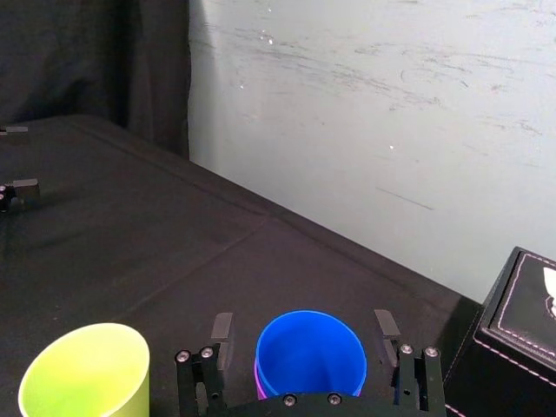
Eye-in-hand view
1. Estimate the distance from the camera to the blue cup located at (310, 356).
24.6cm
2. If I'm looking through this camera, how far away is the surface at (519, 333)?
21.8cm
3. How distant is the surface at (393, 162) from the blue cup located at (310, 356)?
48.4cm
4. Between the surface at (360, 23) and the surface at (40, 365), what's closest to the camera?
The surface at (40, 365)
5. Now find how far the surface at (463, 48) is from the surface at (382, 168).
23.6cm
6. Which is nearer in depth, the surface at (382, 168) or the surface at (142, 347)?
The surface at (142, 347)
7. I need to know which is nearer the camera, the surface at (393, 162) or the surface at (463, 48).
The surface at (463, 48)
